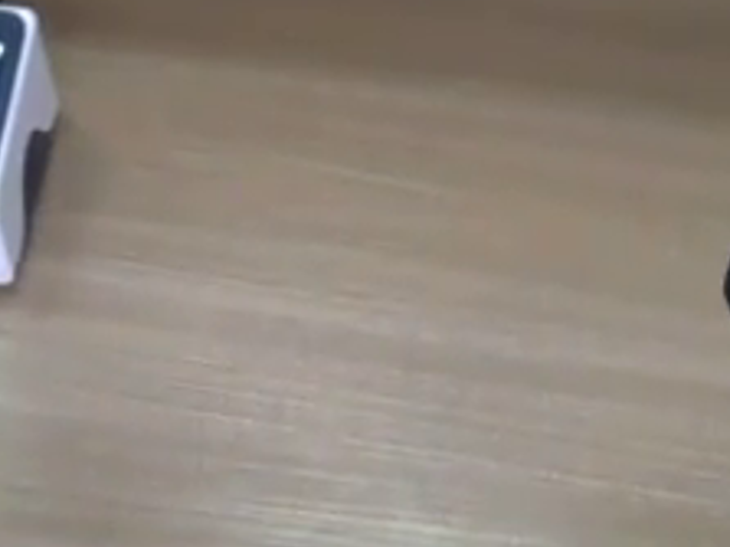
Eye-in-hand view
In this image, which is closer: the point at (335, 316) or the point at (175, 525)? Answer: the point at (175, 525)
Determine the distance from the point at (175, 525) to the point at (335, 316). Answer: 11.9 cm
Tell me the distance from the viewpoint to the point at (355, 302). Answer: 47.8 cm
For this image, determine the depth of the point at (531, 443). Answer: 45.6 cm
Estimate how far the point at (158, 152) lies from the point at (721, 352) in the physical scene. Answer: 27.1 cm
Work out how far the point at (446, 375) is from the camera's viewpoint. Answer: 46.6 cm
